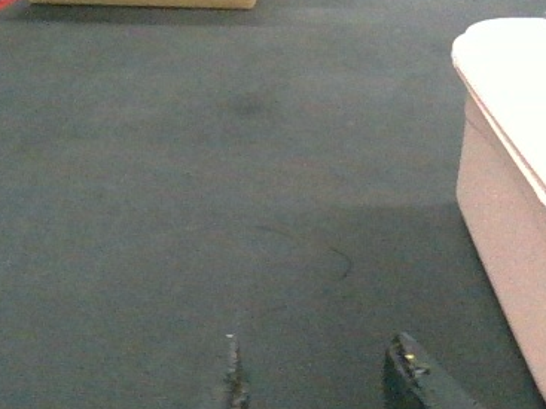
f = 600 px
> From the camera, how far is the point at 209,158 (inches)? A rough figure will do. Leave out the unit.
25
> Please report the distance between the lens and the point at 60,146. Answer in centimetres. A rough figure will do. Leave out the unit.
66
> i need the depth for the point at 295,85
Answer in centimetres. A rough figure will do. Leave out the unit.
83
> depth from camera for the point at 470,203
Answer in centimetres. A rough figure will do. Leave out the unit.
49
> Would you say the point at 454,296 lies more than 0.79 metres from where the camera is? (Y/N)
N.
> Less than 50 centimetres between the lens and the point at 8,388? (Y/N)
Y.
